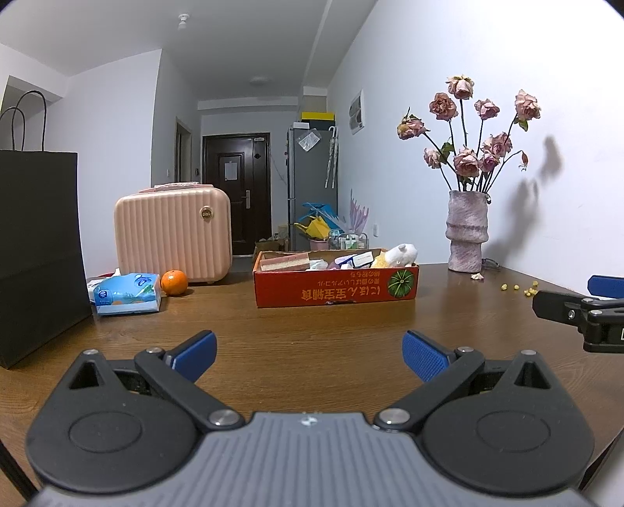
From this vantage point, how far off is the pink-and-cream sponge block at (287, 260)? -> The depth is 23.4 inches.
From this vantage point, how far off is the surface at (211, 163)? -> The depth is 184.0 inches.
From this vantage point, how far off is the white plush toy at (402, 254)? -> The depth is 22.6 inches.
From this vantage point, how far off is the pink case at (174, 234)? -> The depth is 25.7 inches.
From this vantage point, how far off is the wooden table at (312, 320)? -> The depth is 19.4 inches.
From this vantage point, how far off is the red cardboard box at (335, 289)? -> The depth is 21.9 inches.
